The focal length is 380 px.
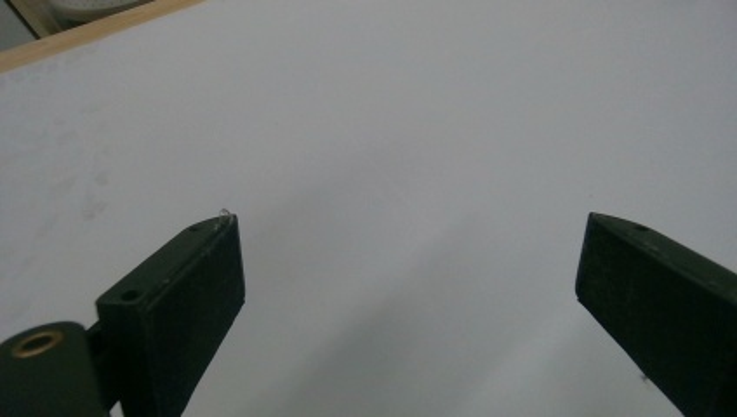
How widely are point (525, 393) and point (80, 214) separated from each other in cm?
22.2

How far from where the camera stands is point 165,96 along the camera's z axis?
0.818 ft

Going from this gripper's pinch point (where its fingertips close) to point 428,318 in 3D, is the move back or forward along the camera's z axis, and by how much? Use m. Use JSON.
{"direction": "forward", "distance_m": 0.037}

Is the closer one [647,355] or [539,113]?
[647,355]

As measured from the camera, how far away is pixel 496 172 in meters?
0.19

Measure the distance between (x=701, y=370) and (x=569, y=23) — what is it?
0.922 feet

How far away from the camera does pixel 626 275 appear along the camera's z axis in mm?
80

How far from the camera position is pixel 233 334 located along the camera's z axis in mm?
151

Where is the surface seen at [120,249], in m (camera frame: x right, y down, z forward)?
(-0.119, 0.019, 0.179)

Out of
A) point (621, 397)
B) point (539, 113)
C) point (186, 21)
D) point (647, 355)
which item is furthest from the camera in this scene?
point (186, 21)

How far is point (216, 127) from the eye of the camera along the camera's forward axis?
227mm

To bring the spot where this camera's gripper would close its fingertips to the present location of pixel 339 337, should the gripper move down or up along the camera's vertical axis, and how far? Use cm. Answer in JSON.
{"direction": "down", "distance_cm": 4.4}

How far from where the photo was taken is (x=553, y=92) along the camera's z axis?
228 millimetres

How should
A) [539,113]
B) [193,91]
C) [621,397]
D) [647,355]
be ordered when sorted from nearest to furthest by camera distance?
[647,355]
[621,397]
[539,113]
[193,91]

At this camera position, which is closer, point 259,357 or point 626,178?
point 259,357

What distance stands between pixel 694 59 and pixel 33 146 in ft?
1.36

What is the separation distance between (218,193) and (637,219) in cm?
20.4

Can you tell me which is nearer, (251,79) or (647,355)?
(647,355)

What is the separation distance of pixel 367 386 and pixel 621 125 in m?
0.19

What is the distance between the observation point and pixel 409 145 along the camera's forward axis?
209mm

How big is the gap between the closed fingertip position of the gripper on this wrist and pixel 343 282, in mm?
59

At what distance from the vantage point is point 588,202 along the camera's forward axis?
17.9 centimetres

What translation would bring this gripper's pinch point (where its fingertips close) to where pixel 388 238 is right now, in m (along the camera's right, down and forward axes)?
(-0.001, 0.007, 0.061)

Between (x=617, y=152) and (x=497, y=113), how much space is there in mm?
65

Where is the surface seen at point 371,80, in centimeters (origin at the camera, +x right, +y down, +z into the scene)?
(0.1, -8.3, 24.6)

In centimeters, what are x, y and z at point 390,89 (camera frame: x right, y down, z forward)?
(1.3, -7.6, 24.0)

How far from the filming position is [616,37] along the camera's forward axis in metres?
0.26
